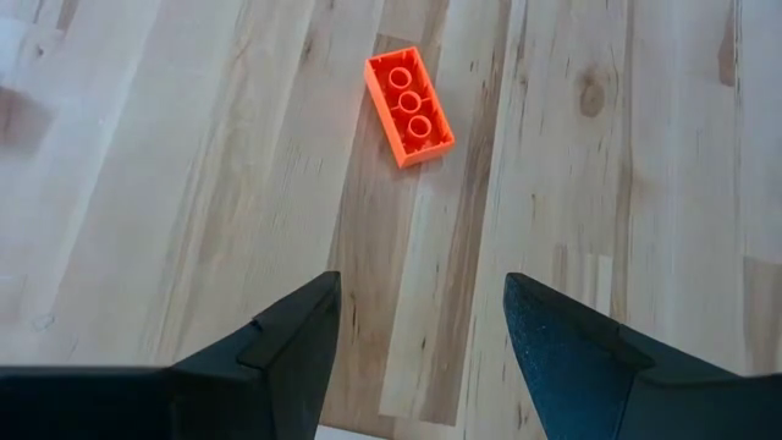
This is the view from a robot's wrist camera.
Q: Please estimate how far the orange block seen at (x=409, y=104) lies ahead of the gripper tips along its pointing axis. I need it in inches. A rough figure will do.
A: 6 inches
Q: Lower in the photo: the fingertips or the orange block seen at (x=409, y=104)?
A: the fingertips
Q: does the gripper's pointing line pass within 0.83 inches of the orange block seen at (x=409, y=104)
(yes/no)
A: no
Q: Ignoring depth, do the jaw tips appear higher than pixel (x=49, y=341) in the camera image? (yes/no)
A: yes
